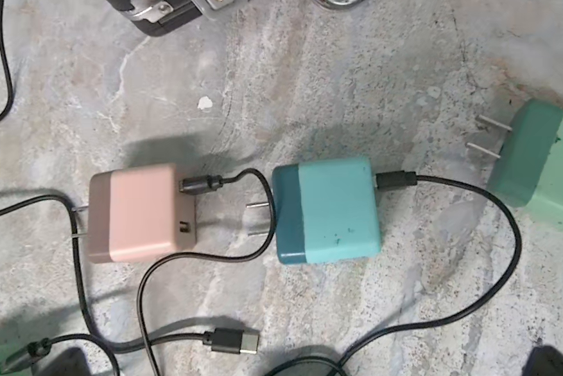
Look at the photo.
Operator: Camera-to-pastel cube chargers range?
Robot: Looks like 18.4 cm.
Operator: Before I pick it up, is the pastel cube chargers wider than 2 cm? (Y/N)
Robot: Y
